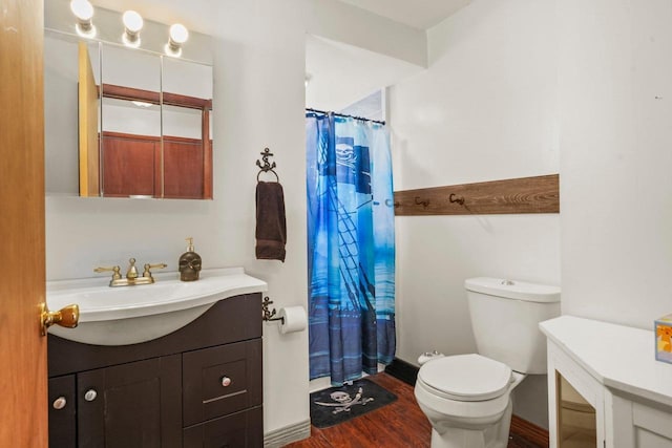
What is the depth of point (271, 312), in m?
1.78
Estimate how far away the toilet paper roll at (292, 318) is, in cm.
176.4
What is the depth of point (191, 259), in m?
1.56
